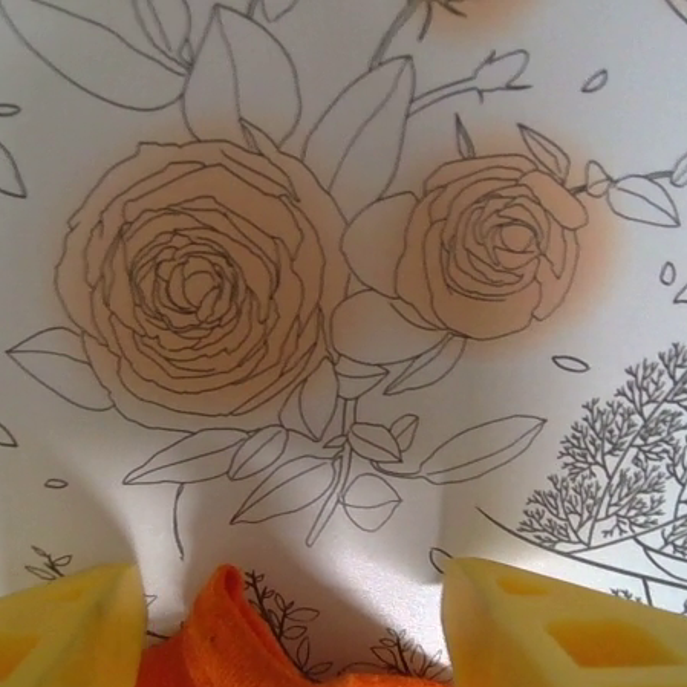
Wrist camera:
Must the jaws be moved left so they line up with the orange fabric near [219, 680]? Answer in JSON.
Answer: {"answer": true}
Depth of the orange fabric from the viewer (cm)? Roughly is fine. Answer in JSON.
Answer: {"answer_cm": 9}
End effector frame, image vertical: up or down toward the orange fabric? Answer in JSON.
Answer: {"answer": "down"}
